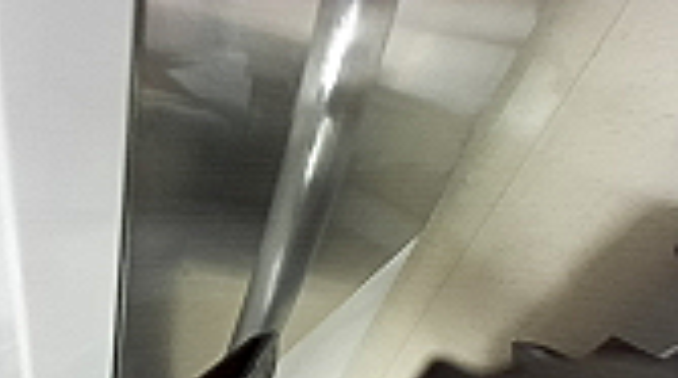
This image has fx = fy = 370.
From the lens, point <546, 249> is about 0.813 m away.
The depth of point <432, 351> is 1.027 m.
Relative to the camera, point <164, 132> sits at a depth of 0.145 m.
The camera depth at point <213, 144> is 0.163 m.
The camera sees point <671, 270> at a depth of 0.693 m.
